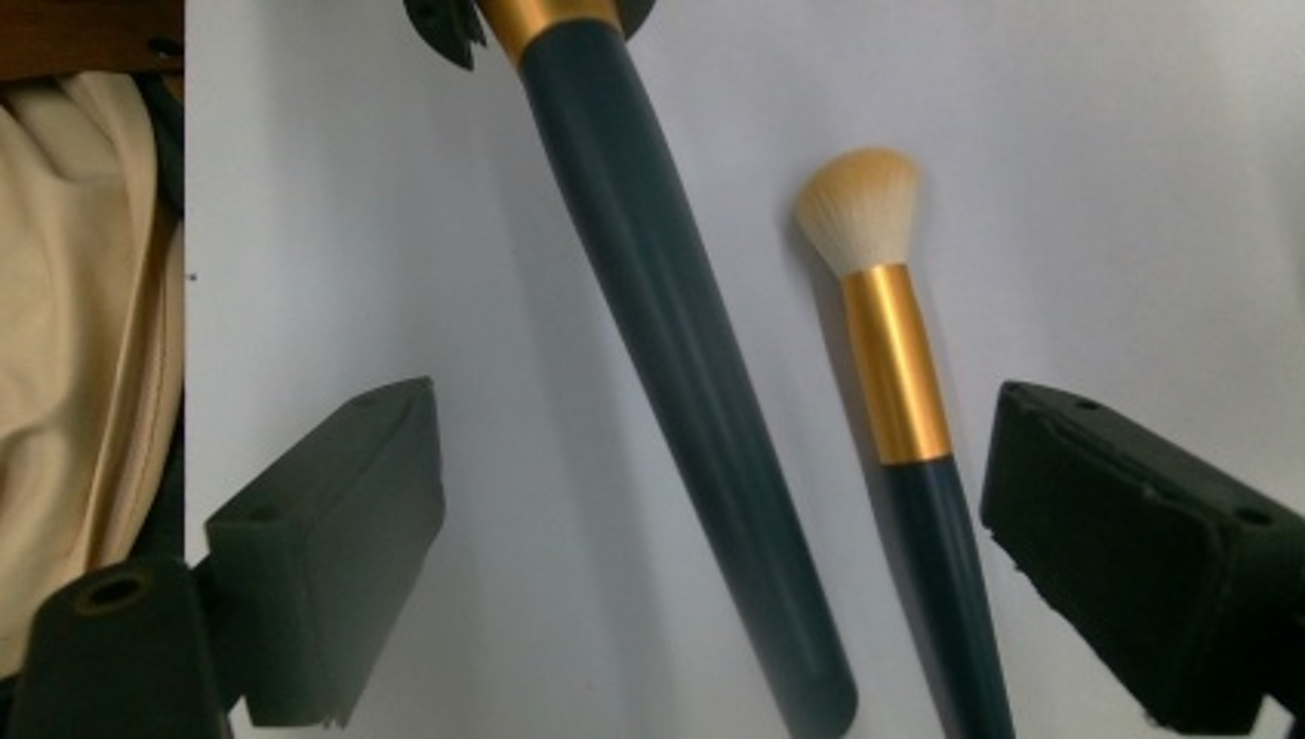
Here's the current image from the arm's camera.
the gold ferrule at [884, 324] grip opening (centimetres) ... 1.7
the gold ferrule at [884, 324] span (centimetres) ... 4.5
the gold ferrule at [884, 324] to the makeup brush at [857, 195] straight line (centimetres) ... 3.1
